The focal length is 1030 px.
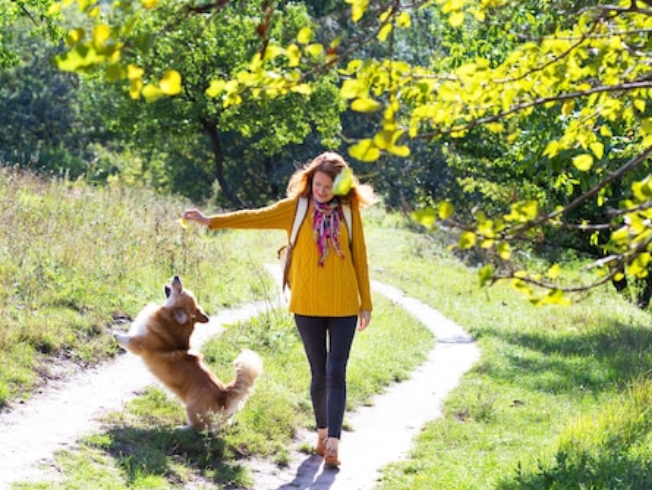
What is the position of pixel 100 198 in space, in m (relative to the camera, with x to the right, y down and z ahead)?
(-3.84, -0.79, 17.47)

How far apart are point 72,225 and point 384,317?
4837 mm

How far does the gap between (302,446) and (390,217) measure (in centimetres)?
2872

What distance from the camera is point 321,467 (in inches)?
335

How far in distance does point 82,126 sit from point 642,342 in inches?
1342

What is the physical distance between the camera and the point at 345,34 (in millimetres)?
3987

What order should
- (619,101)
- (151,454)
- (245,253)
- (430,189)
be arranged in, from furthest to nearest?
(430,189) → (245,253) → (151,454) → (619,101)

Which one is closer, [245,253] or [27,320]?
[27,320]

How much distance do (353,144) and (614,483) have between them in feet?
14.3

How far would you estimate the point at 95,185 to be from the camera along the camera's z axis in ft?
68.4

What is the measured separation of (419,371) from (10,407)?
5592mm

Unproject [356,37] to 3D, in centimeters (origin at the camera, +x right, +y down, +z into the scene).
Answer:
(14, -97, 482)

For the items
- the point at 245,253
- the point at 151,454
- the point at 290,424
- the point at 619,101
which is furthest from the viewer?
the point at 245,253

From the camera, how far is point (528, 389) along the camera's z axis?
457 inches

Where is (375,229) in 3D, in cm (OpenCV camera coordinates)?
(163, -50, 3360)

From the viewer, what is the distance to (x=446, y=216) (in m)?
3.65

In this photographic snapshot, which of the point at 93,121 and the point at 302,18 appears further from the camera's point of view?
the point at 93,121

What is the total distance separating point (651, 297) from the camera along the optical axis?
967 inches

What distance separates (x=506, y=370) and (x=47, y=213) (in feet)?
23.1

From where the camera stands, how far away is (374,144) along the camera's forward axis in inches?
141

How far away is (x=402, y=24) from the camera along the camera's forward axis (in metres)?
4.75

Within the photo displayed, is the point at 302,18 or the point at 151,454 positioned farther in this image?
the point at 302,18

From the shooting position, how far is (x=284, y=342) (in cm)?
1186
